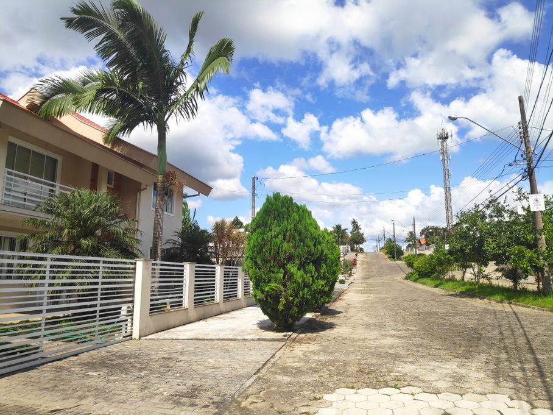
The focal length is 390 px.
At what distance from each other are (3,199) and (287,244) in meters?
8.77

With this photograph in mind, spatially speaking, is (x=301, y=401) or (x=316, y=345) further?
(x=316, y=345)

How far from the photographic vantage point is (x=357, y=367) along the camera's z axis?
5.97m

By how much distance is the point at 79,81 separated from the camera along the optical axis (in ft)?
41.9

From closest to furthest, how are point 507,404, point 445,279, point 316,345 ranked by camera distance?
1. point 507,404
2. point 316,345
3. point 445,279

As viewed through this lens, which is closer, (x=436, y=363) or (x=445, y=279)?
(x=436, y=363)

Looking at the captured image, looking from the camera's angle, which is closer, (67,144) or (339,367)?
(339,367)

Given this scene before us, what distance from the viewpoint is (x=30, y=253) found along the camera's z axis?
5.73 meters

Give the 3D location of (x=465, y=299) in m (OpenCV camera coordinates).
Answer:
(9.20, 4.47, 18.77)

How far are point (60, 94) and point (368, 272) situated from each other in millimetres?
49818

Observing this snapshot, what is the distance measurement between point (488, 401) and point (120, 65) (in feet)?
42.0

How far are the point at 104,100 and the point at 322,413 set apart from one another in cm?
1143

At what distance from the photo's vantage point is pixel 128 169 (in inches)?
577

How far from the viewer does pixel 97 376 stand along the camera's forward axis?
18.0 ft

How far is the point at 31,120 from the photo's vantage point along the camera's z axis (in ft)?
35.3

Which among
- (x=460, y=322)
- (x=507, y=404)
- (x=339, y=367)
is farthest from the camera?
(x=460, y=322)

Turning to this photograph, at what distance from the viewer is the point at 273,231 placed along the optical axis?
903 centimetres

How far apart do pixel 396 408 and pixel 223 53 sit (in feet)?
38.3

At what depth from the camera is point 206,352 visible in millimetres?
7191

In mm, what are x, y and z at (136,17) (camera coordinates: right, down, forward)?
(-4265, -5780, 11773)

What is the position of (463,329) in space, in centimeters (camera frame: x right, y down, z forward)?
(457, 299, 942)

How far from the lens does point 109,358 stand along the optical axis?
6.64 m

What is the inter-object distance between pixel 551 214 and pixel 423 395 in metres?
15.0
